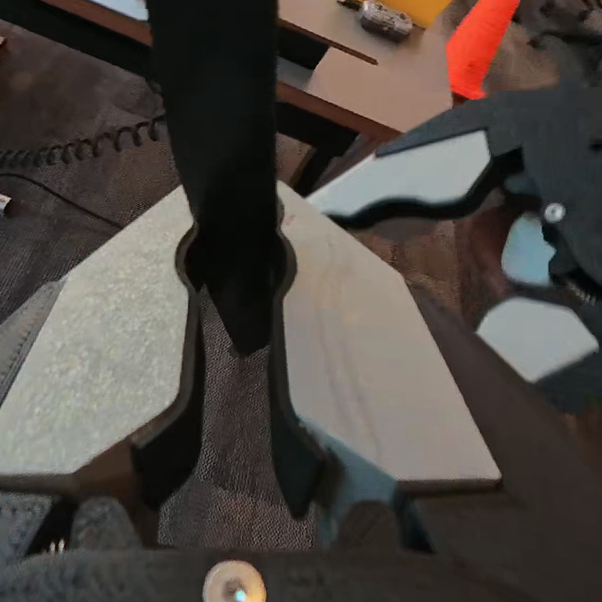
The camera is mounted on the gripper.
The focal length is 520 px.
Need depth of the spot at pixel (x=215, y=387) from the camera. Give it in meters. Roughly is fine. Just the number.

1.28

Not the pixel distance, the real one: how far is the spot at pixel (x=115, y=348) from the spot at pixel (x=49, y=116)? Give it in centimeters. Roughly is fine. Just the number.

163

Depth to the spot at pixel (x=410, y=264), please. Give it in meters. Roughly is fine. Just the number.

1.76

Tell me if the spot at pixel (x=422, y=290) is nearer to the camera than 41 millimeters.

No

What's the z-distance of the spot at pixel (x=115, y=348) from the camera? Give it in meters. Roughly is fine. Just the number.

0.08

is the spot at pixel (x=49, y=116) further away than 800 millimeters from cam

Yes

